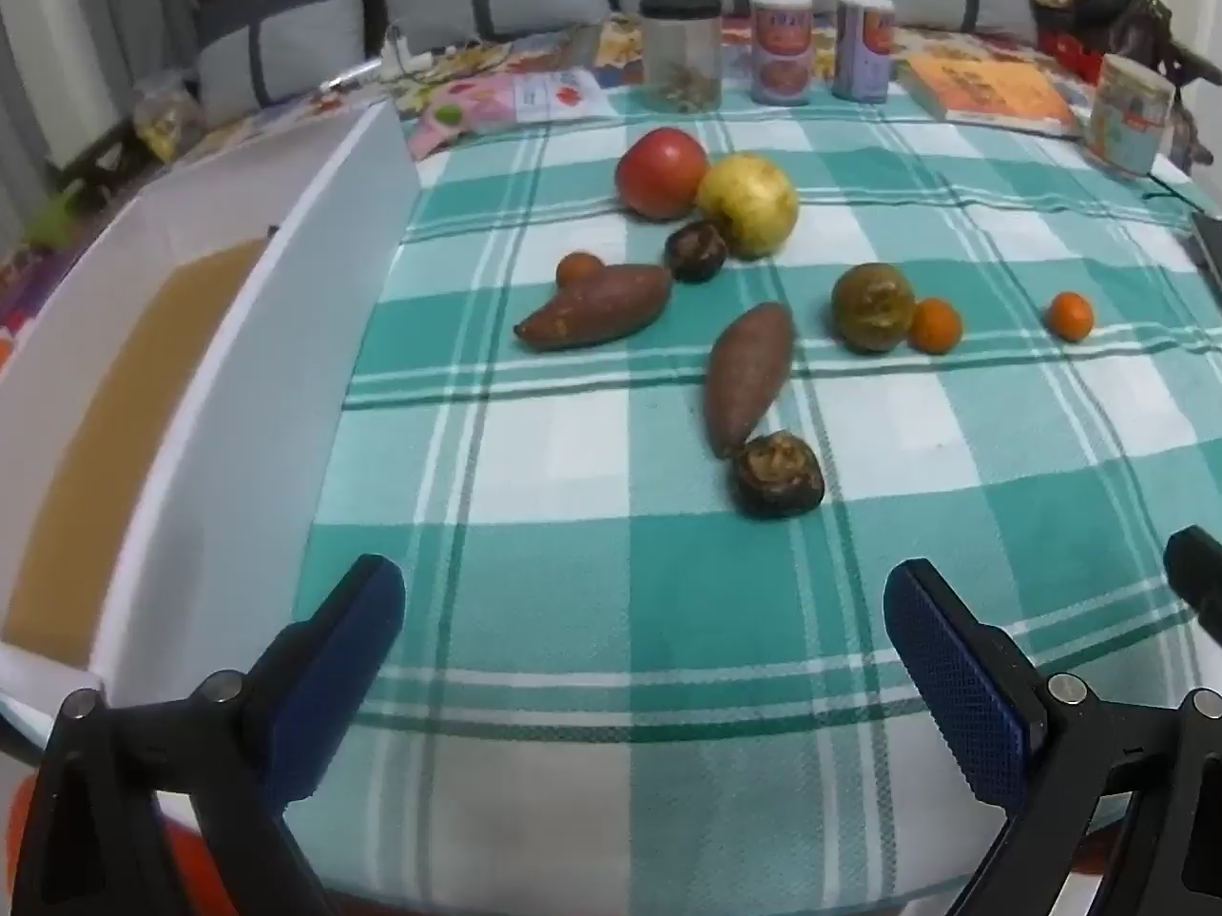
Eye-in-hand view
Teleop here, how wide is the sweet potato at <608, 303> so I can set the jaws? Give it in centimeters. Roughly 3.7 centimeters.
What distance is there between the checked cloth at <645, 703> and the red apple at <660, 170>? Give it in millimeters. Roughly 322 millimeters.
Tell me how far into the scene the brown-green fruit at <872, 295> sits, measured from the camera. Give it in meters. Roughly 0.288 meters.
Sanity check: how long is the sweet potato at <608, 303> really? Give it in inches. Roughly 3.5 inches.
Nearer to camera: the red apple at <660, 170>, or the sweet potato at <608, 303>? The sweet potato.
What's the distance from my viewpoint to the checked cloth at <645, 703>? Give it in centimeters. Roughly 20.1 centimeters.
